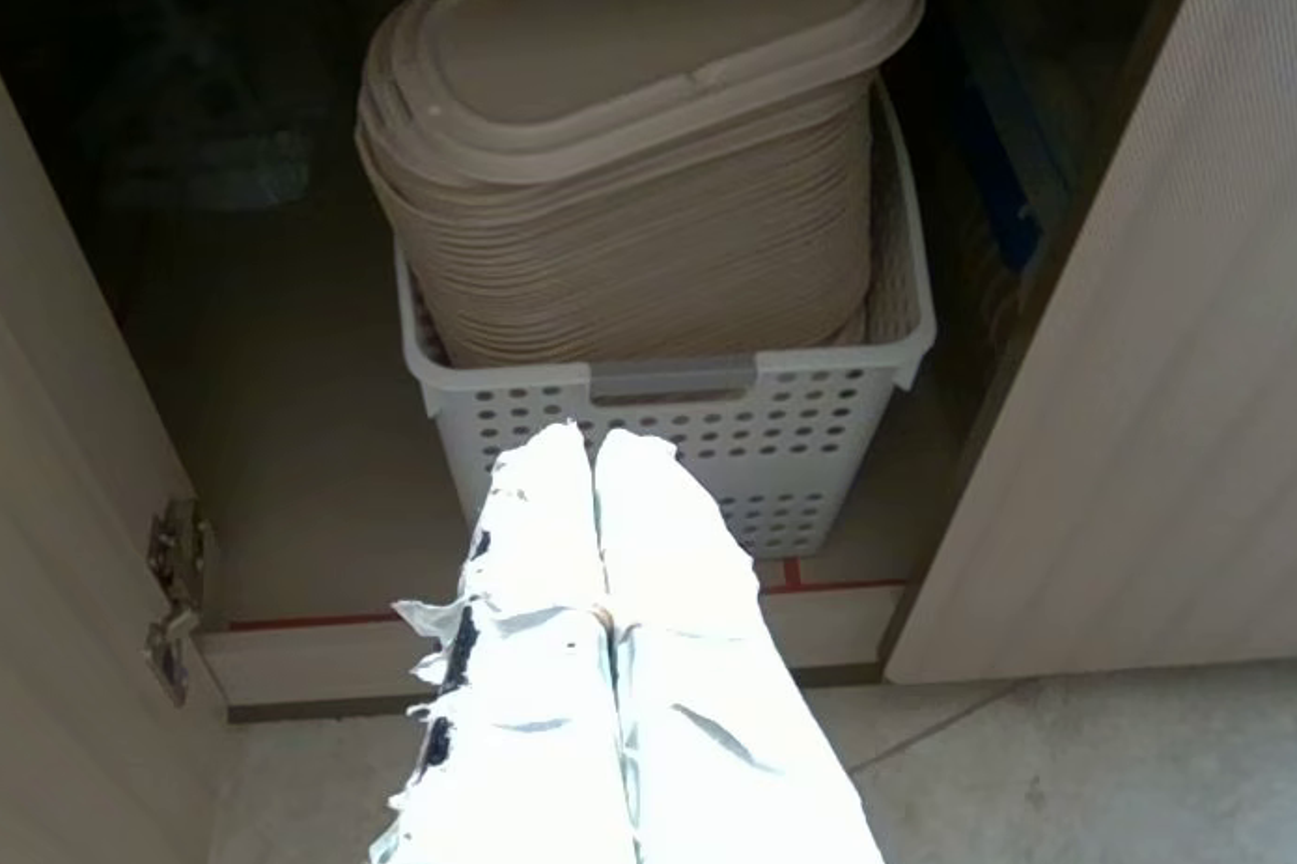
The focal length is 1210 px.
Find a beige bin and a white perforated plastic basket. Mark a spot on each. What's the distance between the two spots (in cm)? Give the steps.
Beige bin: at (614, 79), depth ≈ 50.7 cm
White perforated plastic basket: at (764, 415), depth ≈ 62.1 cm
Difference in the image plane ≈ 15.6 cm
Depth difference = 62.1 - 50.7 = 11.4 cm
Straight-line distance = √(difference in the image plane² + depth difference²) = √(15.6² + 11.4²) = 19.3 cm
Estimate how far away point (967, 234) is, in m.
0.676
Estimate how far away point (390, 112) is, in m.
0.532
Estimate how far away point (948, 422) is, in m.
0.736
